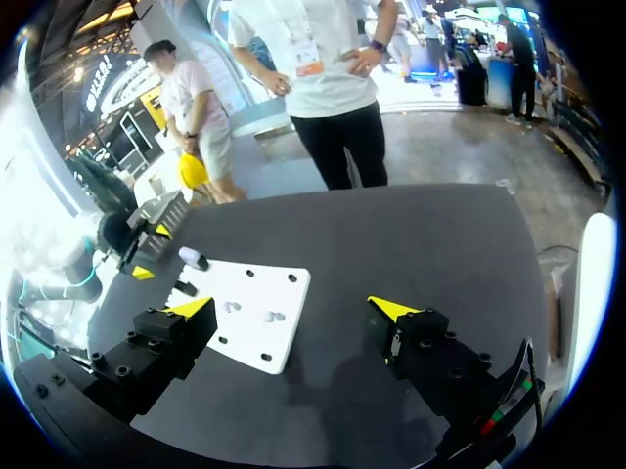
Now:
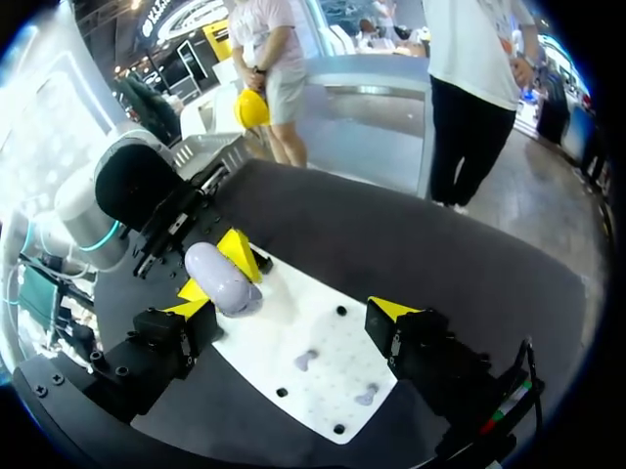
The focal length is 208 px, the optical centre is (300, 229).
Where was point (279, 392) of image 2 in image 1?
[221, 342]
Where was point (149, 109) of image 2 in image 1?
[104, 187]
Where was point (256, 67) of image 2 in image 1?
[188, 133]
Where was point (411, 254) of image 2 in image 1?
[294, 228]
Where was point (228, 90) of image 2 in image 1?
[171, 158]
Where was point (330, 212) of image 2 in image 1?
[241, 223]
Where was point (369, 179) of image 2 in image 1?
hidden
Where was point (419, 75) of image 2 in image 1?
hidden
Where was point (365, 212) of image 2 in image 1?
[263, 215]
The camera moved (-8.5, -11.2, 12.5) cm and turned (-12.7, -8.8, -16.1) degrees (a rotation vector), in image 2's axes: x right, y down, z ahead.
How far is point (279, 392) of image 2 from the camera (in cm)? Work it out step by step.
Same point in image 1: (221, 342)
Lens distortion: too large to triangulate
Depth by eye ≈ 18.0 cm
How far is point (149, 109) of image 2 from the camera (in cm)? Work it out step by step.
Same point in image 1: (104, 187)
Lens distortion: too large to triangulate
Depth by eye ≈ 181.1 cm
